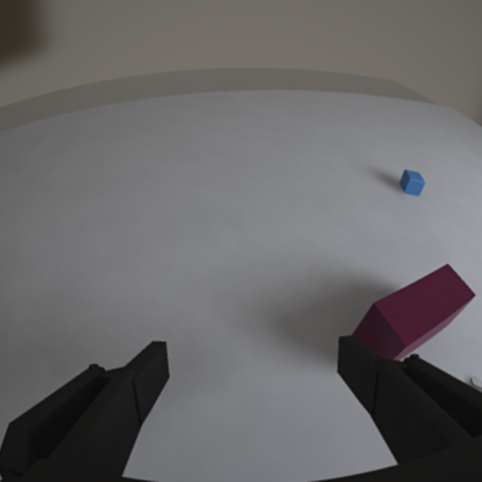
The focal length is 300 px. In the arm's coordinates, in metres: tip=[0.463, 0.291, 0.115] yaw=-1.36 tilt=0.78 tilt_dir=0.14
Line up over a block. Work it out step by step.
Block: at (414, 313)
Spot straight below the gripper: (248, 385)
Offset right in the image ≈ 0.112 m
Offset up in the image ≈ 0.025 m
Image right, in the arm's axes = (cos(yaw), sin(yaw)) = (cos(-1.36), sin(-1.36)) = (0.209, -0.978)
Image up, in the arm's axes = (-sin(yaw), cos(yaw)) = (0.978, 0.209)
Move = offset right · image right + offset up · image up = 0.112 · (0.209, -0.978) + 0.025 · (0.978, 0.209) = (0.048, -0.104) m
New position = tip + move = (0.463, 0.291) + (0.048, -0.104) = (0.511, 0.187) m
Distance to move = √(0.048² + (-0.104)²) = 0.115 m
Lined up before moving (within 0.02 m)? 0.115 ≥ 0.02, so no
